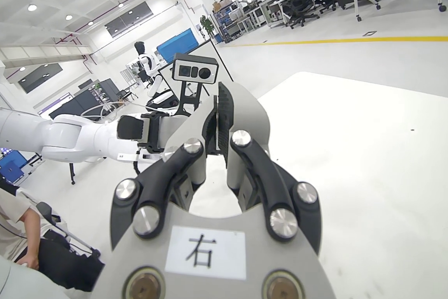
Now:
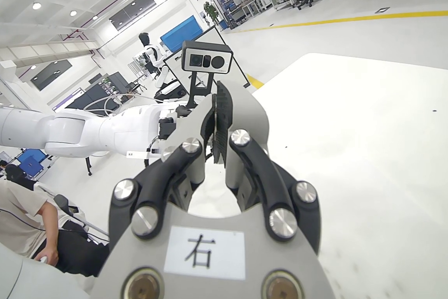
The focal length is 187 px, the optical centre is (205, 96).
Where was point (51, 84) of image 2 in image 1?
[39, 87]
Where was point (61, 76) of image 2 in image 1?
[50, 79]
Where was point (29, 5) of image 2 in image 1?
[24, 6]
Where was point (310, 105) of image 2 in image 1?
[300, 120]
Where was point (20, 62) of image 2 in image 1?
[9, 63]
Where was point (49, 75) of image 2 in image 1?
[38, 78]
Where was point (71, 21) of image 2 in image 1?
[66, 25]
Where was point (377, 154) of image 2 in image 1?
[360, 168]
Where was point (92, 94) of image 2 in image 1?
[81, 100]
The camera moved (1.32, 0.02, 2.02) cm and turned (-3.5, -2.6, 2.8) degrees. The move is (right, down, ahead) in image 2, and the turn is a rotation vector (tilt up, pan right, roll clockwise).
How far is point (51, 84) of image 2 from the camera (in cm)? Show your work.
Same point in image 1: (39, 87)
Lens distortion: too large to triangulate
Depth by eye: about 573.4 cm
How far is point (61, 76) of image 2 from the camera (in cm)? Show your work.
Same point in image 1: (50, 79)
Lens distortion: too large to triangulate
Depth by eye: about 579.0 cm
